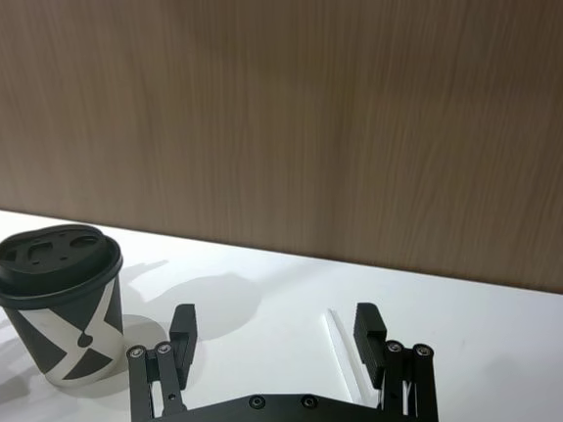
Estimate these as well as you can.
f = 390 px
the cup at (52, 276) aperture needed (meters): 0.076
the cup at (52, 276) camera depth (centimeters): 24.2
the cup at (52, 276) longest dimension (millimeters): 119
